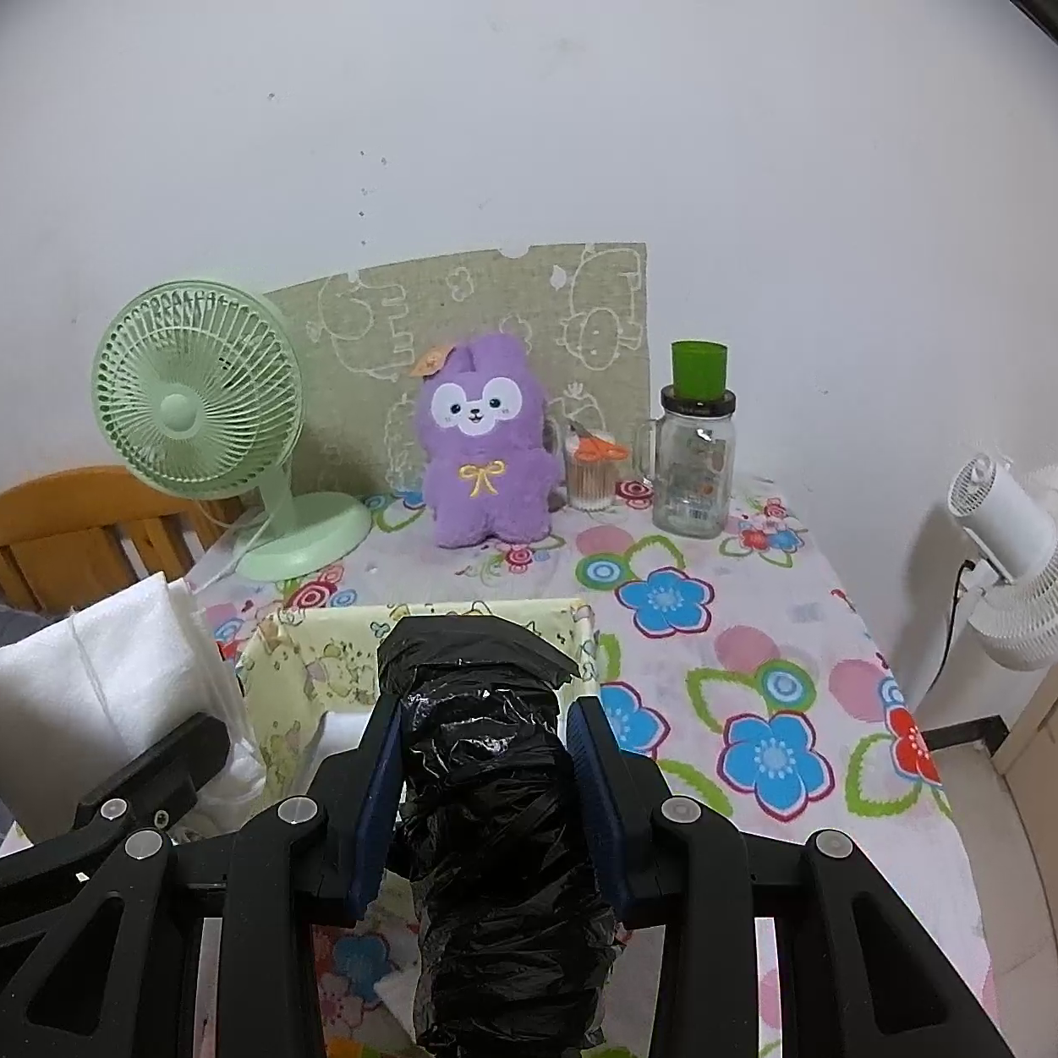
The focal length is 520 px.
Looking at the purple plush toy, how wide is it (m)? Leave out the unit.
0.121
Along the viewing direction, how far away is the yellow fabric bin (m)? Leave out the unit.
0.309
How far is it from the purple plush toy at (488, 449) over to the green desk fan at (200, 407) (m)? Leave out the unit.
0.267
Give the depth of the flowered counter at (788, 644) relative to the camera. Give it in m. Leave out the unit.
0.355
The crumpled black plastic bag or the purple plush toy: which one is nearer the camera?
crumpled black plastic bag
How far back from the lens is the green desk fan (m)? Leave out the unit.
0.371
